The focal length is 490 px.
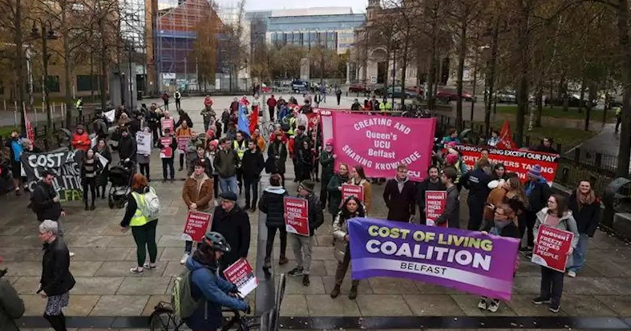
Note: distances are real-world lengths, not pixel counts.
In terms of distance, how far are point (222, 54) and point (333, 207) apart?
64683mm

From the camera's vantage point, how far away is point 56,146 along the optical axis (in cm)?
2043

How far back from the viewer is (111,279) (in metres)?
7.93

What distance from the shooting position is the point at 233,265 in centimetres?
557

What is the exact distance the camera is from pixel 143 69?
61.6 m

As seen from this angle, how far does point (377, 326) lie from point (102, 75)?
2983 cm

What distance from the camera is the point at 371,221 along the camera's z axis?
23.9 ft

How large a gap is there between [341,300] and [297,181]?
25.2 ft

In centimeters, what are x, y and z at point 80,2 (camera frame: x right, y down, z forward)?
(-1303, -906, 2566)

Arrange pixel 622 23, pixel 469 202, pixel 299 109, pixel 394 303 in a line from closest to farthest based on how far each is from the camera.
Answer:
pixel 394 303 → pixel 469 202 → pixel 622 23 → pixel 299 109

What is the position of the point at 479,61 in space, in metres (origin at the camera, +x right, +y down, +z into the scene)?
(9.79, -6.38, 31.07)

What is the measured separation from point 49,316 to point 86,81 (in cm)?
6853

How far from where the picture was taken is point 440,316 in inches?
287

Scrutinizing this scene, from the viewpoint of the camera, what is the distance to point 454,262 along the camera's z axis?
7.37 meters

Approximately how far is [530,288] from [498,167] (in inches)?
112

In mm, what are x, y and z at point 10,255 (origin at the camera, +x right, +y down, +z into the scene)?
(-5741, 1693, 8724)

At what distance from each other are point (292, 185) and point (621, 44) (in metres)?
9.38

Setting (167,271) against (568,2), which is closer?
(167,271)

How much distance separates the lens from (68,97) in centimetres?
3011

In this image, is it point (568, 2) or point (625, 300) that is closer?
point (625, 300)

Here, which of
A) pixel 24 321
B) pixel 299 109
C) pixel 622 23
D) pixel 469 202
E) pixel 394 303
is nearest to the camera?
pixel 24 321

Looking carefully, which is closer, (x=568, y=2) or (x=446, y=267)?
(x=446, y=267)

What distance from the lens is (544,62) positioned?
18374 millimetres
